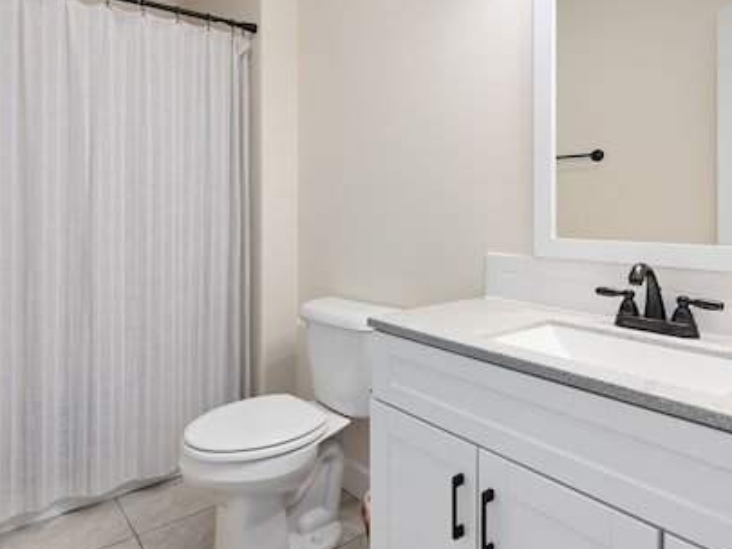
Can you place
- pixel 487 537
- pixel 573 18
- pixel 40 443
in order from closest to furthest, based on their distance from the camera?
pixel 487 537
pixel 573 18
pixel 40 443

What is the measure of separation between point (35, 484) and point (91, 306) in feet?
2.16

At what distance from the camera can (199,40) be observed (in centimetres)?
207

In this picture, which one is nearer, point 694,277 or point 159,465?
point 694,277

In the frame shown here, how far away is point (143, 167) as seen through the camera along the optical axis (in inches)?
76.7

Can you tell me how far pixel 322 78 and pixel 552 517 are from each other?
5.88 ft

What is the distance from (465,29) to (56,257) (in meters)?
1.61

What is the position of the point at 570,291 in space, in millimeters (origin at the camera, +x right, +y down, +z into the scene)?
(531, 39, 1425)

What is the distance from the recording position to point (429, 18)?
1696 millimetres

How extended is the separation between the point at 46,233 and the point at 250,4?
1354 mm

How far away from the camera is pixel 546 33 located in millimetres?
1409

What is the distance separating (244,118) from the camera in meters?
2.24

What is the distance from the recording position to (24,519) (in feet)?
6.00

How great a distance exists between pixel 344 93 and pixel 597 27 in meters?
0.97

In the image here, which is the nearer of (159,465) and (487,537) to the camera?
(487,537)

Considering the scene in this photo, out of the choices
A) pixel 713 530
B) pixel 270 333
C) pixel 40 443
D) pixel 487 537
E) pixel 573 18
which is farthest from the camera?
pixel 270 333

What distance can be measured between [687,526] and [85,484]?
193cm

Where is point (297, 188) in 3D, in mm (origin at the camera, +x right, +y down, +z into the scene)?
(-326, -404, 2342)

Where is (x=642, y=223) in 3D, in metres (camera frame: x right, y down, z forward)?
(0.66, -0.13, 1.30)

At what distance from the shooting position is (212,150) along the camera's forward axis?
7.02 feet

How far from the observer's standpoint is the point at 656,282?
124 centimetres

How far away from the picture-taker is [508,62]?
151 cm

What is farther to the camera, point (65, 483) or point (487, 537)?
point (65, 483)
